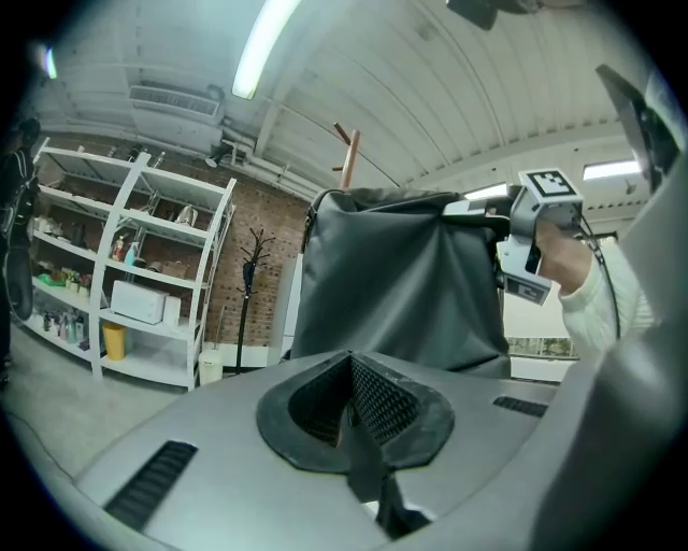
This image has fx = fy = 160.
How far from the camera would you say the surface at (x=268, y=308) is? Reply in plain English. From the look of it, the surface at (x=268, y=308) is 1.91 m from the camera.
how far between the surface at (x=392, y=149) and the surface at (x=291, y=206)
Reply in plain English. The straight-line distance between the surface at (x=392, y=149) and the surface at (x=291, y=206) is 1.52 m.
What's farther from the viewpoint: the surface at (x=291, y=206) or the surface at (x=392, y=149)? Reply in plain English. As for the surface at (x=291, y=206) and the surface at (x=392, y=149), the farther away is the surface at (x=291, y=206).
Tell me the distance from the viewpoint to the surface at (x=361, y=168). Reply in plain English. The surface at (x=361, y=168) appears at a camera distance of 1.96 m.
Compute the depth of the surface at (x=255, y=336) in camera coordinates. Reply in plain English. The distance between the lens and the surface at (x=255, y=336) is 1.78 m.
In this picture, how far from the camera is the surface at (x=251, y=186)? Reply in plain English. Looking through the camera, the surface at (x=251, y=186) is about 1.81 m away.
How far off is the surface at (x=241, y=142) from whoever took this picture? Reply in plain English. In camera coordinates, the surface at (x=241, y=142) has a depth of 1.35 m.
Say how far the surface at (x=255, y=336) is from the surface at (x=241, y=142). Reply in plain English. distance from the surface at (x=255, y=336) to the surface at (x=241, y=142) is roughly 2.32 m
